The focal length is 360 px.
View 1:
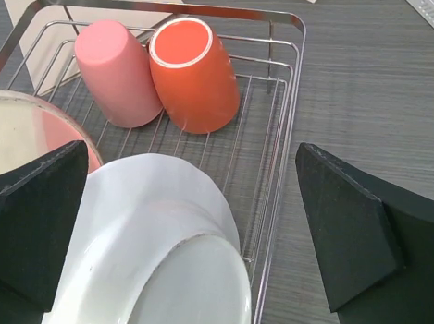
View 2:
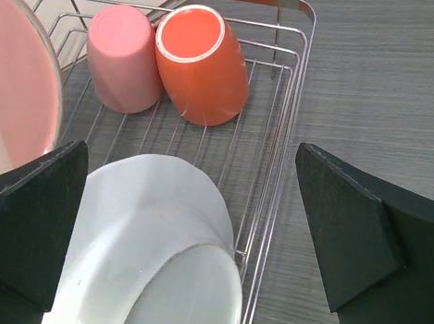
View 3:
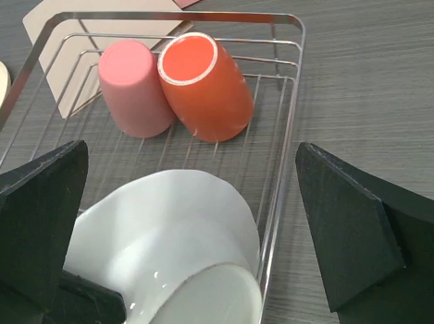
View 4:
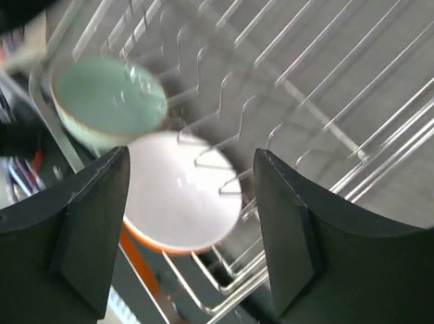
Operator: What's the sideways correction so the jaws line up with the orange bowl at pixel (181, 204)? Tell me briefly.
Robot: Best guess: 0.4 in left.
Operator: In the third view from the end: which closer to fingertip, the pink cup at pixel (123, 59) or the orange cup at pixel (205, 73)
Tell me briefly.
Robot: The closer one is the orange cup.
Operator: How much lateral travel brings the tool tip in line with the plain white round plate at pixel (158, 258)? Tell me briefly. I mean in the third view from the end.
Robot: It's 0.6 in left.
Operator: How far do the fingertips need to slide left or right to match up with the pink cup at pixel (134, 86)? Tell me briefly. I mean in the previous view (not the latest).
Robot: About 2.3 in left, I think.
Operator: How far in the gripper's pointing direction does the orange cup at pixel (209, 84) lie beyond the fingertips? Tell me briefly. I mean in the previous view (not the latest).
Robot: About 5.6 in along the axis.
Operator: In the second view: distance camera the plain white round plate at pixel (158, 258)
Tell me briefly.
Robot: 7.2 in or so.
